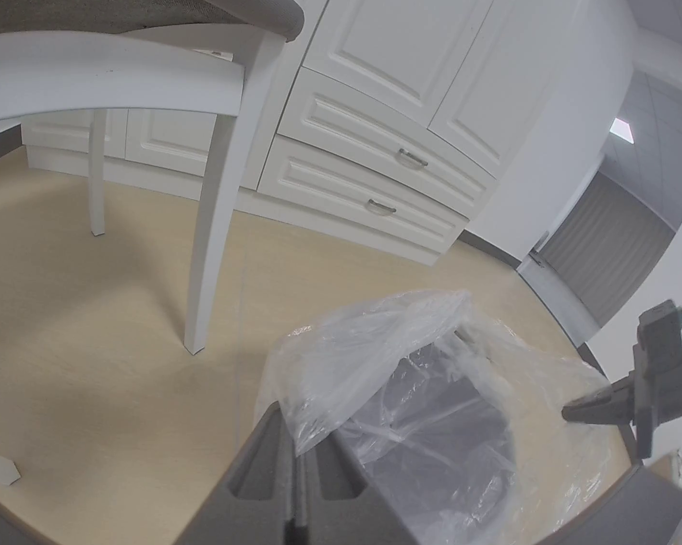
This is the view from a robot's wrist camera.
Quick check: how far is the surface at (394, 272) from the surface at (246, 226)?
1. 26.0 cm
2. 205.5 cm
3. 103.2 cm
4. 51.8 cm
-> 4
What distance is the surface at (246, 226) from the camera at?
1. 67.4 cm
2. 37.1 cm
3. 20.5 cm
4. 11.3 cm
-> 1
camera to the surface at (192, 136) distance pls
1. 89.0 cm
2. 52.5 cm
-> 2
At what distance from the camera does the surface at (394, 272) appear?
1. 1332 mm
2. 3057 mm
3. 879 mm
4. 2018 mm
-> 3
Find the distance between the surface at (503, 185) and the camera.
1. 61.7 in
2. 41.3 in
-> 1
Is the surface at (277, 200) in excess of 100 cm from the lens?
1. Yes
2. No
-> 2
